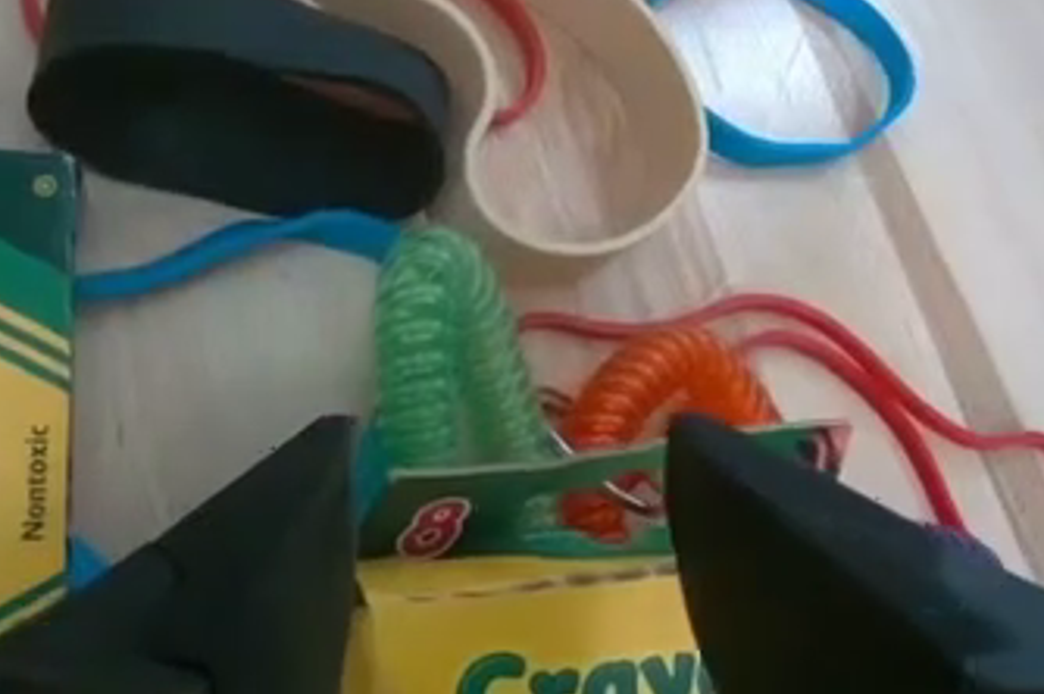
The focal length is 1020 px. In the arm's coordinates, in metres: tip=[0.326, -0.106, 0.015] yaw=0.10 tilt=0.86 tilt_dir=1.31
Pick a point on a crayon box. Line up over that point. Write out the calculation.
Crayon box: pixel (582, 636)
Spot straight below the gripper: (504, 460)
Error right in the image ≈ 0.009 m
Error up in the image ≈ -0.018 m
Image right, in the arm's axes = (cos(yaw), sin(yaw)) = (cos(0.10), sin(0.10)) = (0.995, 0.100)
Image up, in the arm's axes = (-sin(yaw), cos(yaw)) = (-0.100, 0.995)
Move = error right × image right + error up × image up = 0.009 × (0.995, 0.100) + (-0.018) × (-0.100, 0.995) = (0.011, -0.017) m
Goal = tip + move = (0.326, -0.106) + (0.011, -0.017) = (0.337, -0.123) m
Distance to move = √(0.011² + (-0.017)²) = 0.02025 m
Lined up to begin with (within 0.02 m)? 0.02025 ≥ 0.02, so no
